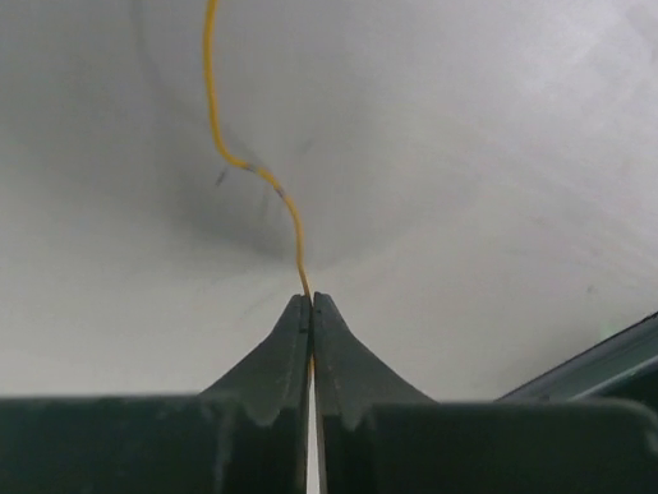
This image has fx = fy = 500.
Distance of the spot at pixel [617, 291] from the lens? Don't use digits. nineteen centimetres
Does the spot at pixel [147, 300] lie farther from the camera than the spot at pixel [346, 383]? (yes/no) yes
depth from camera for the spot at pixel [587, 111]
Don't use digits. twelve centimetres
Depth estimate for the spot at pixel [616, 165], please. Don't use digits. fourteen centimetres
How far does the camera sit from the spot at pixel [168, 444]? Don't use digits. three centimetres
